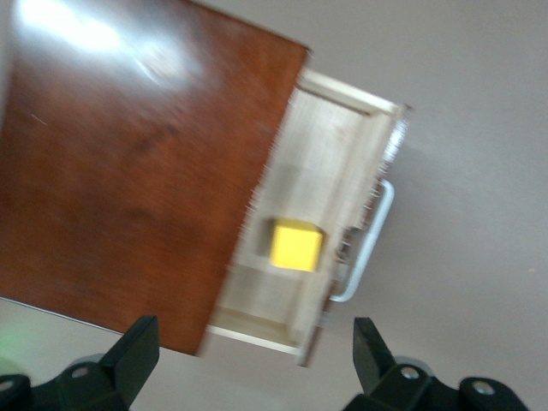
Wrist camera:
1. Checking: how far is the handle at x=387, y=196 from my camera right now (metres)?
0.420 metres
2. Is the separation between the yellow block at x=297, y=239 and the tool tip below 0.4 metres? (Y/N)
Y
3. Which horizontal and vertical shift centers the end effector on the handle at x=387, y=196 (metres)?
right by 0.150 metres, then up by 0.056 metres
